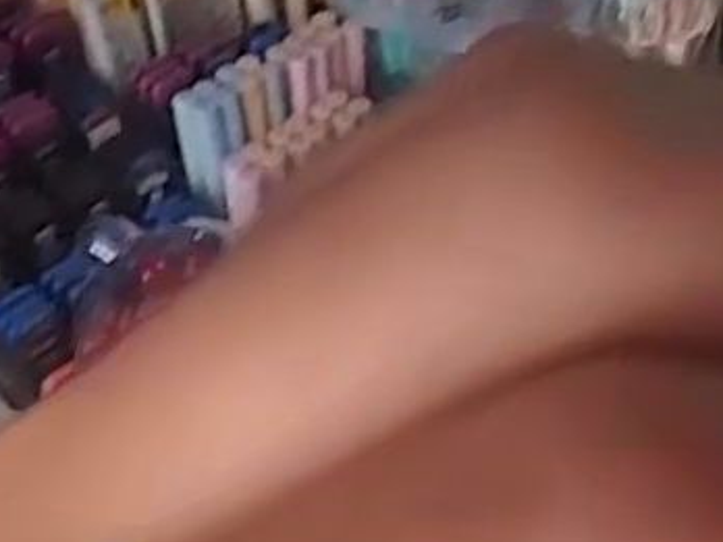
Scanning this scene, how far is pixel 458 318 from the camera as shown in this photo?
3.25 inches

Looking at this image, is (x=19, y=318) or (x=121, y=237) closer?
(x=121, y=237)

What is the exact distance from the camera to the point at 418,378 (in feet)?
0.275

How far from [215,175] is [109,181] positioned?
41 mm

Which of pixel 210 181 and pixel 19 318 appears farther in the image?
pixel 210 181

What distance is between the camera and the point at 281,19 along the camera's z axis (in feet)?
1.681

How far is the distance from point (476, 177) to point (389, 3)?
439 mm

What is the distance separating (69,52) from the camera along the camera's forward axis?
486 mm

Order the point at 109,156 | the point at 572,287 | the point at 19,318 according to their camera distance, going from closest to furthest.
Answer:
the point at 572,287
the point at 19,318
the point at 109,156

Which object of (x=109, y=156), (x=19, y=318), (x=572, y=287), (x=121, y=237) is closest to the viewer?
(x=572, y=287)

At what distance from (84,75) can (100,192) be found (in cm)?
4.9

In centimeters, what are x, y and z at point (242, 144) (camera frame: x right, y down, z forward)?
(-4.7, -5.0, 48.1)

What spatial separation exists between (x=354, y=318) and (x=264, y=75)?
0.418 m

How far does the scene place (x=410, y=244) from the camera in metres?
0.085

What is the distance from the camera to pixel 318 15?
52.9 cm

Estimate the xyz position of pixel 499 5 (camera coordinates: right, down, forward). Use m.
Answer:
(0.051, -0.098, 0.449)

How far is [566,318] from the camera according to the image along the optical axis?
0.080m

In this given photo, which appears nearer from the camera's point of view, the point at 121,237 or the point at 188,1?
the point at 121,237

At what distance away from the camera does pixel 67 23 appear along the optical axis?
1.585ft

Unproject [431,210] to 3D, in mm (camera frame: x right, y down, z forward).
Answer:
(5, -4, 84)

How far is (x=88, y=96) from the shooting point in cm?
49.3
